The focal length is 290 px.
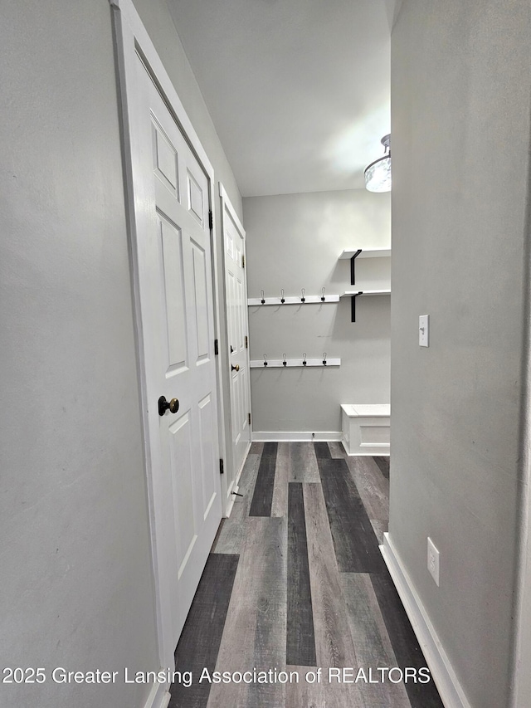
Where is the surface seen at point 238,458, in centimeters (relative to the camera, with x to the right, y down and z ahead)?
(-22, 86, 237)

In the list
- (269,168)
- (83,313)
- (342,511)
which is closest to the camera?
(83,313)

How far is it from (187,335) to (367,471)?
6.25ft

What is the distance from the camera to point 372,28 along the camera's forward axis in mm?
1318

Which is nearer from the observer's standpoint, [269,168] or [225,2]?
[225,2]

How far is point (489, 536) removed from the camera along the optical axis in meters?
0.69

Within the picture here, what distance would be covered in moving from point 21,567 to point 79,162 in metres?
0.77

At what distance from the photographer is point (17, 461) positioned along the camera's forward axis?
458 millimetres

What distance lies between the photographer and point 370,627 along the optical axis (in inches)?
44.1

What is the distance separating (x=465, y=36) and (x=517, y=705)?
160 cm

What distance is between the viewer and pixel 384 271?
2.86 meters

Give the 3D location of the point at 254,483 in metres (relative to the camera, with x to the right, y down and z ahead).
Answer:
(-0.09, 1.00, 2.21)

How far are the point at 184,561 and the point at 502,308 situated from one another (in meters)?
1.38

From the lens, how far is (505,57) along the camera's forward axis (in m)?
0.60

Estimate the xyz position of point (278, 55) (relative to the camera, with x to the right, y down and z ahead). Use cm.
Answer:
(6, -148, 142)

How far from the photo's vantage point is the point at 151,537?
892 mm

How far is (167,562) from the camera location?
976 mm

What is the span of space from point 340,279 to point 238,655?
2.76 metres

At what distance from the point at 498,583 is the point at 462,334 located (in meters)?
0.60

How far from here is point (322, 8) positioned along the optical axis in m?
1.23

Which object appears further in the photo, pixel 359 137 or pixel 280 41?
pixel 359 137

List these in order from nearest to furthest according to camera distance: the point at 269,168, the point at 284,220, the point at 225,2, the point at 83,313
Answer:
the point at 83,313, the point at 225,2, the point at 269,168, the point at 284,220
